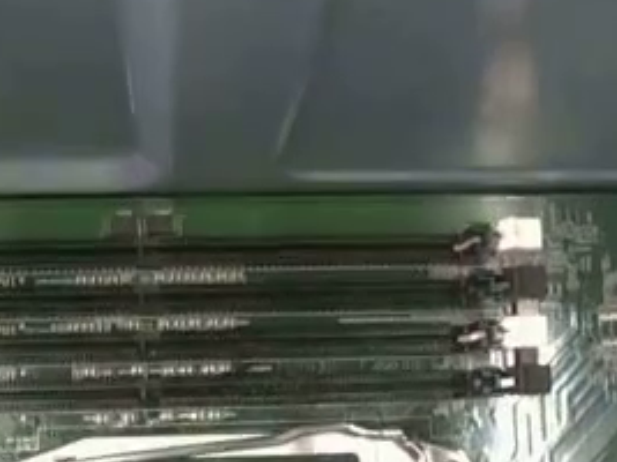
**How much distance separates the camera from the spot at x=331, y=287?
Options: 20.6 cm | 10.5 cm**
20.6 cm

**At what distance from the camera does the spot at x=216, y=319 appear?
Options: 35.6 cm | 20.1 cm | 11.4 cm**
20.1 cm

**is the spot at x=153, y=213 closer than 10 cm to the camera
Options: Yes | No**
No

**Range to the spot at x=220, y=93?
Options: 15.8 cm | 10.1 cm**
15.8 cm

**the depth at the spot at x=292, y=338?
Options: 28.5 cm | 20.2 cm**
20.2 cm

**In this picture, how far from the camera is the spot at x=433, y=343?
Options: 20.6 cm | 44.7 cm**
20.6 cm

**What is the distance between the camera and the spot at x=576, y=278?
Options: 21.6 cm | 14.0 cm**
21.6 cm

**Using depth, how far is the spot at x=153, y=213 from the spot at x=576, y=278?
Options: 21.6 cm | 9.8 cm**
9.8 cm

